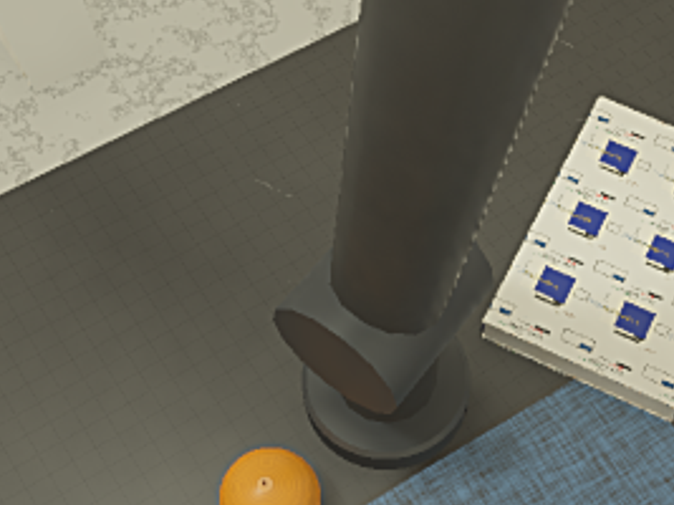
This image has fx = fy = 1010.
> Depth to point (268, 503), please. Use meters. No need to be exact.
About 0.69 metres from the camera.
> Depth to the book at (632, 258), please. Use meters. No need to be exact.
About 0.81 metres from the camera.
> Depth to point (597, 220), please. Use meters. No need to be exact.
About 0.83 metres from the camera.
